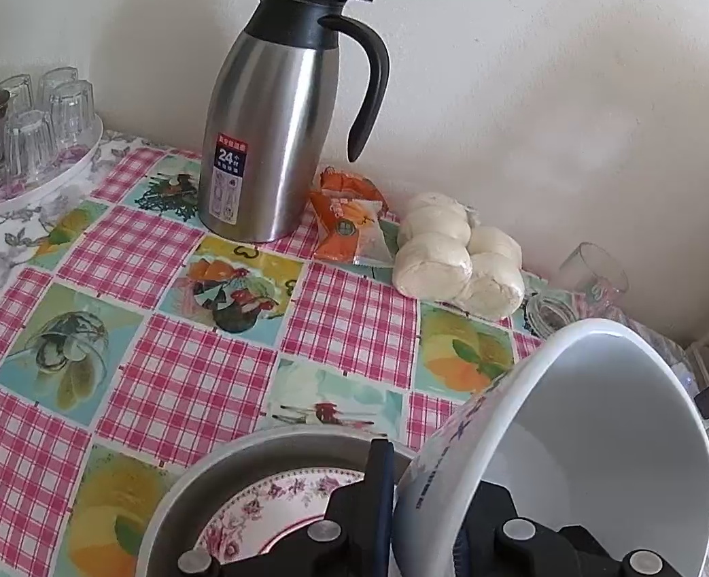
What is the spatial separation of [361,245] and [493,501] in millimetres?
375

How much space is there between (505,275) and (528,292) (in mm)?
138

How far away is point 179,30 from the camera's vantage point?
444 mm

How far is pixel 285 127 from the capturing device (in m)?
0.363

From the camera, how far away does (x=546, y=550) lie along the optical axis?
6.0cm

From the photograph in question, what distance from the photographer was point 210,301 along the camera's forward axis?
1.225ft

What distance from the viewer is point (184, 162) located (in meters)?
0.509

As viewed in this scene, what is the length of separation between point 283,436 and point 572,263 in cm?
36.5

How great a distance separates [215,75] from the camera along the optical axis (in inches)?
19.07

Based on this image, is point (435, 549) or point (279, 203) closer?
point (435, 549)

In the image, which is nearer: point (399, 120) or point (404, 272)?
point (404, 272)

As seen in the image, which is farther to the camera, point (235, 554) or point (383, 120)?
point (383, 120)

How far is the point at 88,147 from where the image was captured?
0.463 metres

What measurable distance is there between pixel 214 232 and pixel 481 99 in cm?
34.8

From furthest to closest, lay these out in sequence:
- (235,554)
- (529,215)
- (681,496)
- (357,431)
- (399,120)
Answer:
(529,215) → (399,120) → (357,431) → (235,554) → (681,496)

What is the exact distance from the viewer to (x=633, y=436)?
0.120m

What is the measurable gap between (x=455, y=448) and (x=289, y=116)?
34.5 cm

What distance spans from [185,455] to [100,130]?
0.484m

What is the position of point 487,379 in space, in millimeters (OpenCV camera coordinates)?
(134, 91, 399)

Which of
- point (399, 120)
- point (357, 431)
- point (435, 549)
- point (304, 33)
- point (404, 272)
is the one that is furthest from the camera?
point (399, 120)

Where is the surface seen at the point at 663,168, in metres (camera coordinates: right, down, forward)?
(0.421, -0.187, 0.452)

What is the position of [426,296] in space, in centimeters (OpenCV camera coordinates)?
(7.7, 0.8, 44.3)

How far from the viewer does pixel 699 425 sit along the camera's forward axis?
10.0cm
